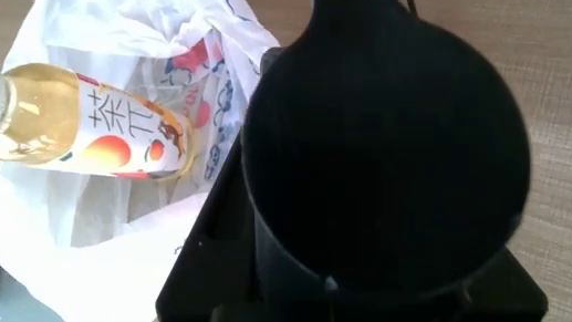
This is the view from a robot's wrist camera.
the depth at the point at 180,99? Give it in cm. Number only. Answer: 35.8
the depth at the point at 122,81? Give it in cm. Number only. Answer: 37.1
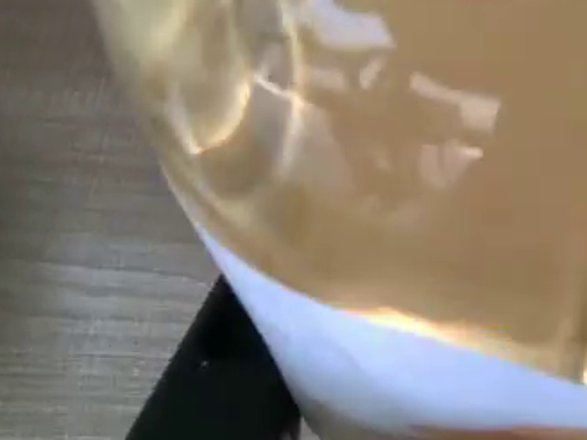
the depth at the point at 104,297? Give it in cm. Number only. Answer: 17.6
the depth at the point at 43,63? Give it in cm. Number only. Answer: 21.1
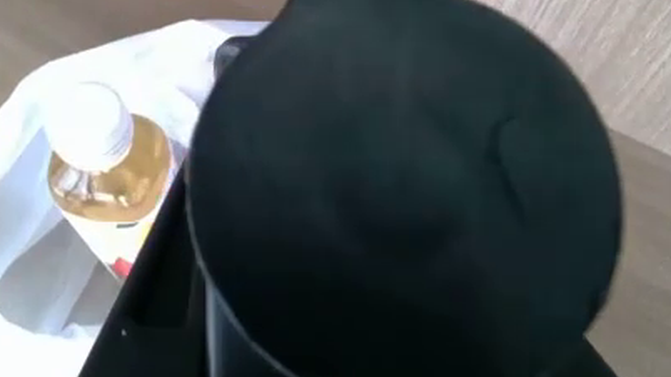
the depth at the point at 264,5? Give it in cm. Number only. Answer: 55.1
the depth at the point at 57,331? Give it in cm. Number only. Answer: 36.5
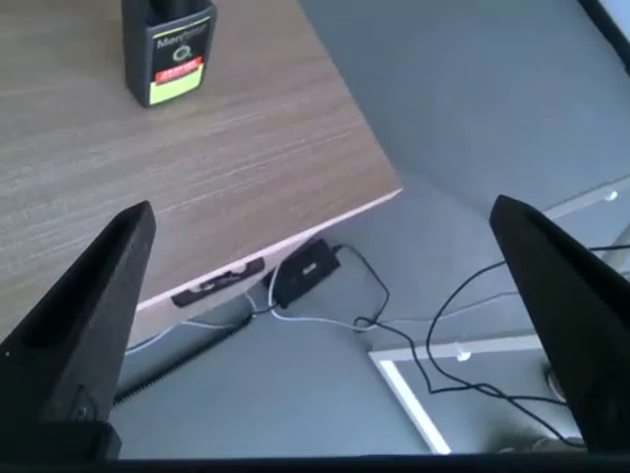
the depth at the point at 625,334? Give it in cm. Number only. Answer: 7.9
the depth at the point at 587,279? Give it in cm. Number only. Answer: 9.0
